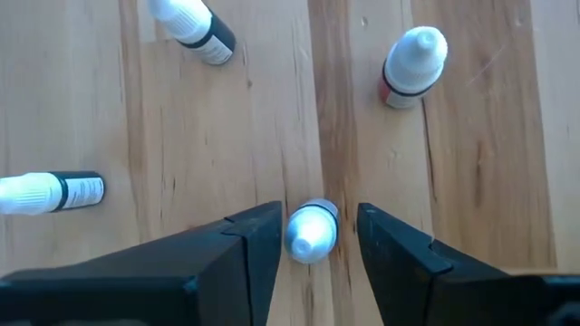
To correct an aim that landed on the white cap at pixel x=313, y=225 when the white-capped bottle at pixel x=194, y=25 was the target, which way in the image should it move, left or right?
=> left
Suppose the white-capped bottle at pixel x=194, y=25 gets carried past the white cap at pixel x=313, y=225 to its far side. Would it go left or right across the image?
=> right
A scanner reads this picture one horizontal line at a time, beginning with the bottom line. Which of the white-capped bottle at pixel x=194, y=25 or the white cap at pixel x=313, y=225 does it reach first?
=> the white cap
